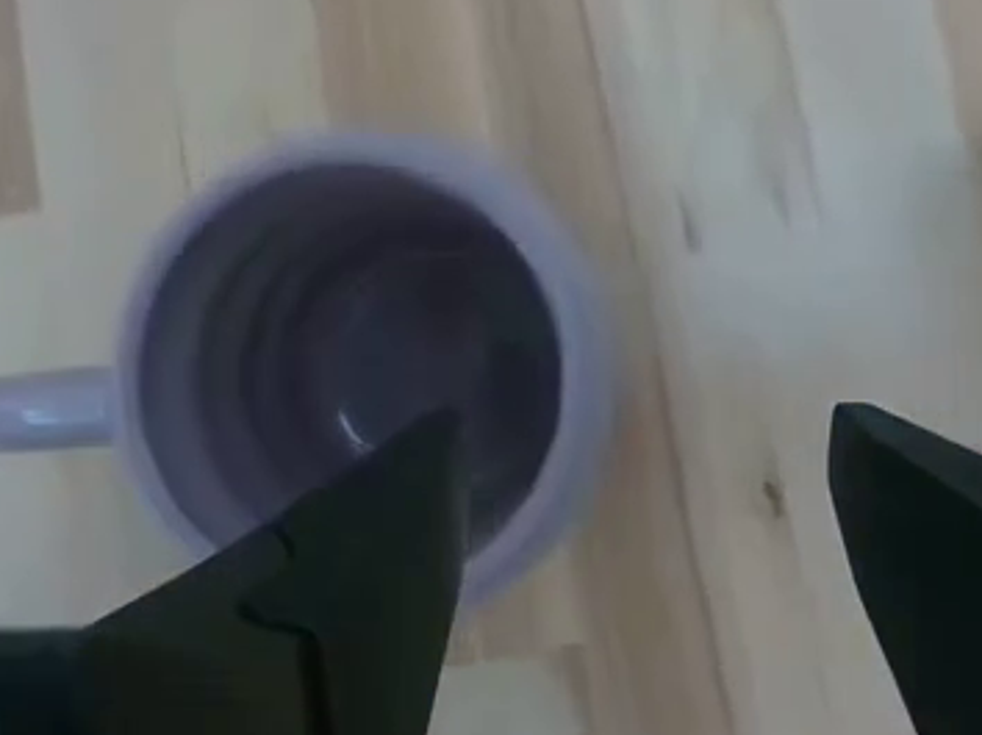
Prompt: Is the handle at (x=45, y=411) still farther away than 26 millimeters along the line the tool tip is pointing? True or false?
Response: True

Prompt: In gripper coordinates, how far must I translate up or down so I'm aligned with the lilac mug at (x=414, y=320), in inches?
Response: down: 1.5

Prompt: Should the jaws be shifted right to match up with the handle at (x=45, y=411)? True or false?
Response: False

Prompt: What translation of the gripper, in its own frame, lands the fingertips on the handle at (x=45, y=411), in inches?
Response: left: 4.0, down: 0.8 and forward: 1.7

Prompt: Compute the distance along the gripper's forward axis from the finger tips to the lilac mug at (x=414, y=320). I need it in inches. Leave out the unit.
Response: 5.0

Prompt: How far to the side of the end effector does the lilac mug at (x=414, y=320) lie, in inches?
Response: left: 2.0

